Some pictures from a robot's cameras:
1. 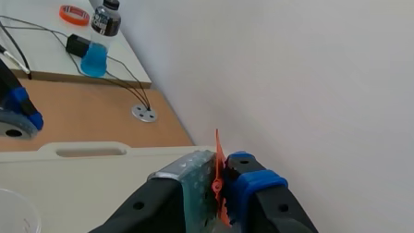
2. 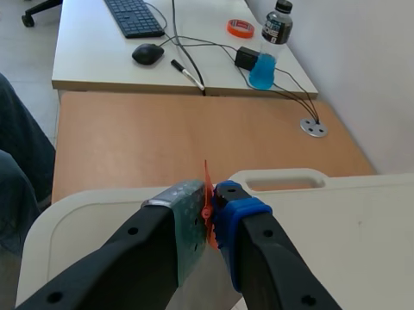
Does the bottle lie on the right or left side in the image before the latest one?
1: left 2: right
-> 1
